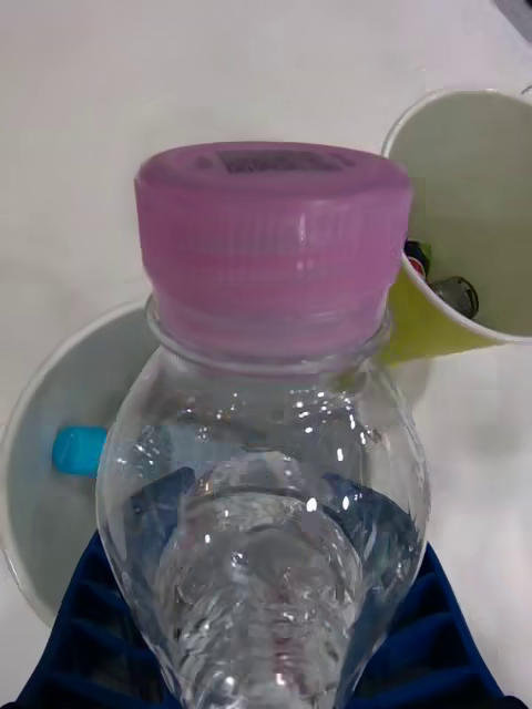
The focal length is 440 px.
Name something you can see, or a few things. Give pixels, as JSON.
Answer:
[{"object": "pink cap", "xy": [272, 239]}]

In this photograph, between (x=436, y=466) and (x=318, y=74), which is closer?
(x=436, y=466)

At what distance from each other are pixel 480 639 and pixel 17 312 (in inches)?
23.96

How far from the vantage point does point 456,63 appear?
2.047ft

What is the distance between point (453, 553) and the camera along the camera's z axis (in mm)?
492

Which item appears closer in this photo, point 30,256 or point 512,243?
point 512,243

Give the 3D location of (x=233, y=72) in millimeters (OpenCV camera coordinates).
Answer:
(-40, -361, 549)

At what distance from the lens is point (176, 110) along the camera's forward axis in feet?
1.71

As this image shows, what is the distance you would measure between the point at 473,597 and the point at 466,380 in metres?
0.25

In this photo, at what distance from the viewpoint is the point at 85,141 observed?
1.613 feet

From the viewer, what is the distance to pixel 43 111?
488 mm

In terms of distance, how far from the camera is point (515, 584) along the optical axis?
0.50 meters

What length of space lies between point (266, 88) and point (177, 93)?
114mm

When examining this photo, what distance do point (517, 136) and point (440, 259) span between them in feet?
0.49

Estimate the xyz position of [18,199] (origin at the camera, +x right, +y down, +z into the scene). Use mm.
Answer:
(-263, -168, 462)

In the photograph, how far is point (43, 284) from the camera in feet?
1.48

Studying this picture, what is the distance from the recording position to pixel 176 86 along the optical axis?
20.81 inches

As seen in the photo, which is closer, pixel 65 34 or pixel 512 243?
pixel 512 243
